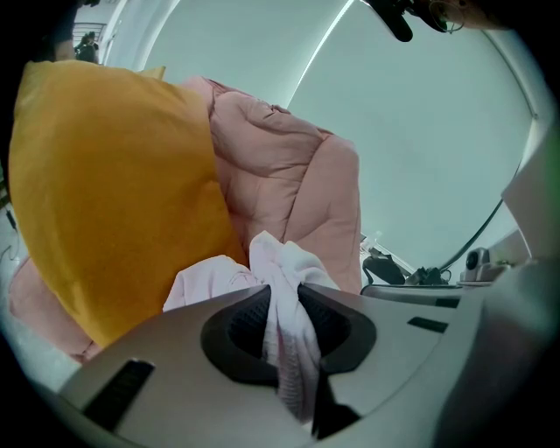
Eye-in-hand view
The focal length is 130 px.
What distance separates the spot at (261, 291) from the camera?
70 mm.
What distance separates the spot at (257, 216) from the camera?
406 mm.
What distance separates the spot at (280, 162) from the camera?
385 mm.
